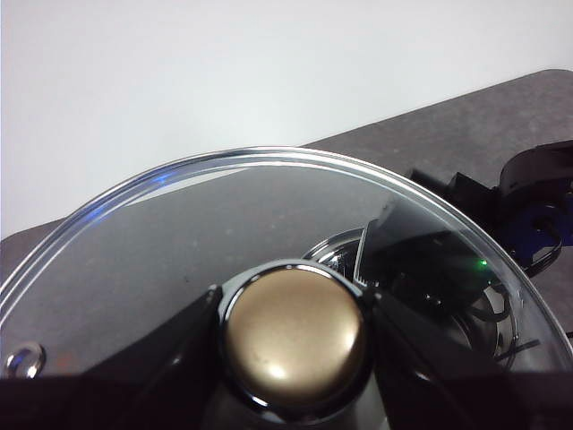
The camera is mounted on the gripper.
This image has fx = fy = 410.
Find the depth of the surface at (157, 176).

About 21.0 cm

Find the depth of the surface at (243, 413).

About 10.9 cm

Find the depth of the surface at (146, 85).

About 74.8 cm

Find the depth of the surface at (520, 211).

About 33.9 cm

